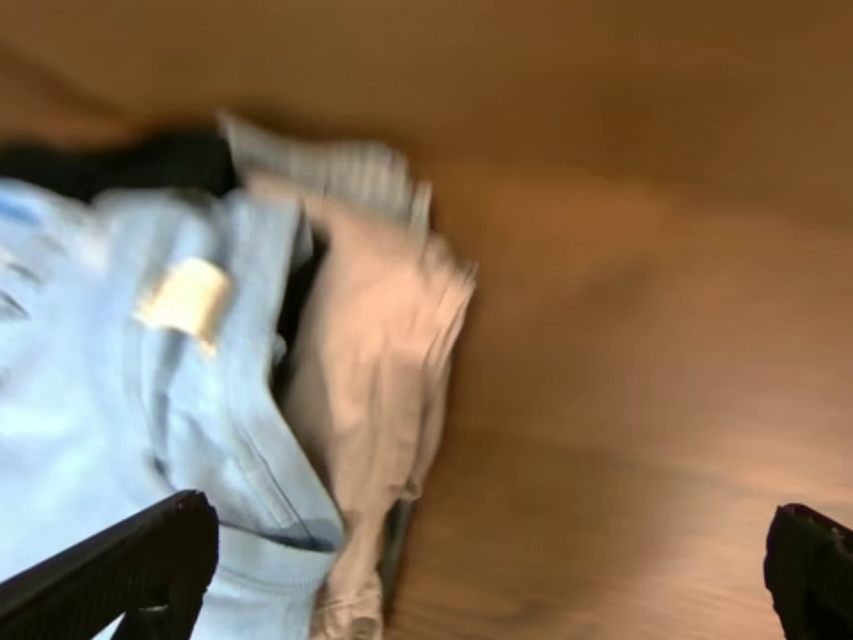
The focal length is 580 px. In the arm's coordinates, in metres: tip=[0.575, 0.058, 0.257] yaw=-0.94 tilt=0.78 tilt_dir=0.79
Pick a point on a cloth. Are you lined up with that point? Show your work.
Cloth: pixel (96, 411)
Going straight down, the gripper lands at: (561, 512)
Error right in the picture ≈ -0.166 m
Error up in the picture ≈ 0.036 m
Picture right, in the arm's axes = (cos(yaw), sin(yaw)) = (cos(-0.94), sin(-0.94)) = (0.590, -0.808)
Picture up, in the arm's axes = (-sin(yaw), cos(yaw)) = (0.808, 0.590)
Move = error right * picture right + error up * picture up = -0.166 * (0.590, -0.808) + 0.036 * (0.808, 0.590) = (-0.069, 0.155) m
Goal = tip + move = (0.575, 0.058) + (-0.069, 0.155) = (0.506, 0.213) m
Distance to move = sqrt((-0.069)^2 + 0.155^2) = 0.170 m
Lined up (within 0.02 m)? 0.170 >= 0.02, so no
